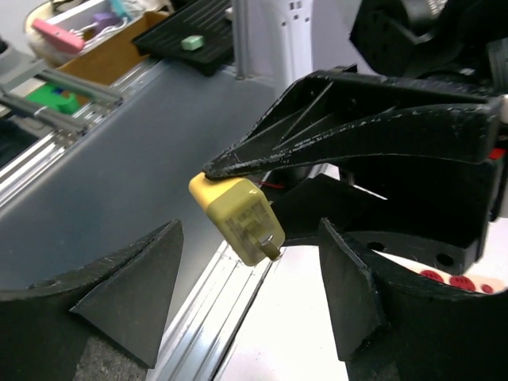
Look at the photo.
Question: Tell me the sideways offset of the yellow plug near [233, 202] relative to the end effector. (in centimetres) Tell me briefly.
Answer: 0.7 cm left or so.

